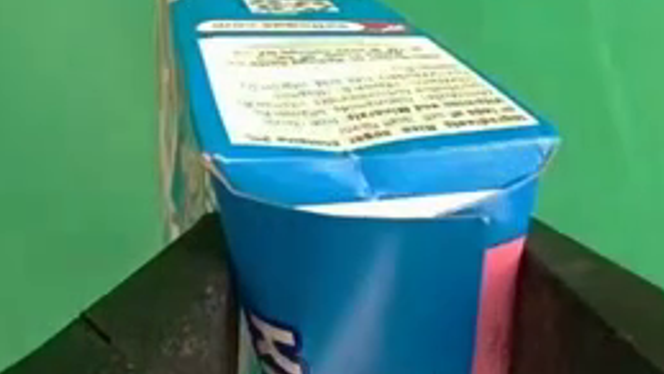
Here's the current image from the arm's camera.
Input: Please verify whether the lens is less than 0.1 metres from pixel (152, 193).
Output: nope
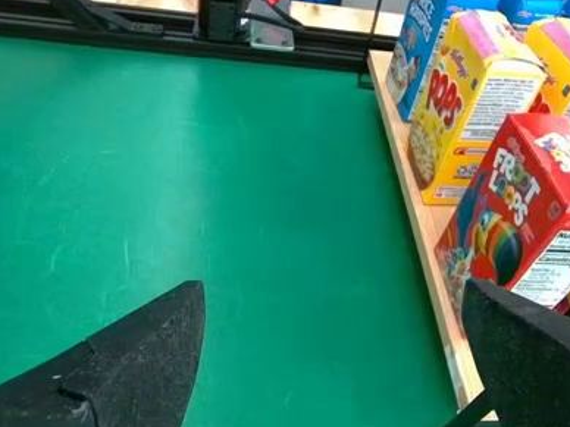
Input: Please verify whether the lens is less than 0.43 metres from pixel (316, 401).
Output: yep
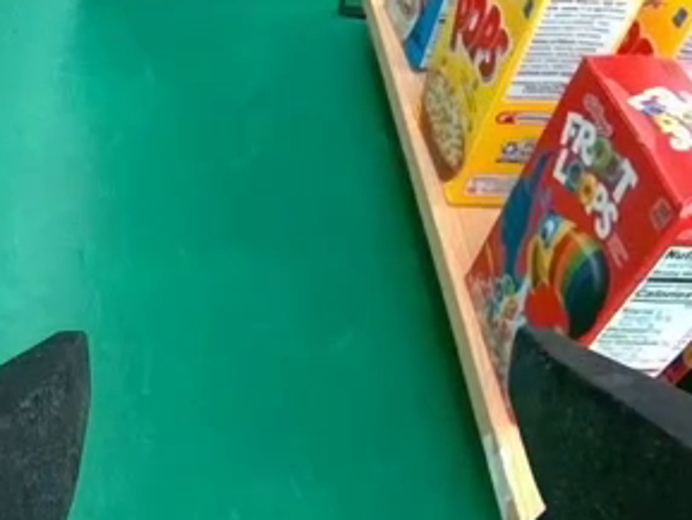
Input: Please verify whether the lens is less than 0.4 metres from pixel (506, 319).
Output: yep
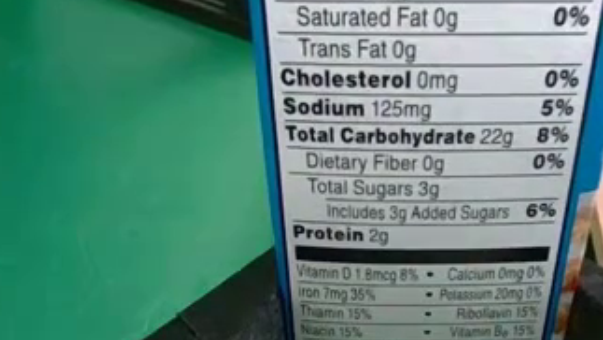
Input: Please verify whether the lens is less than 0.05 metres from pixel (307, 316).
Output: nope
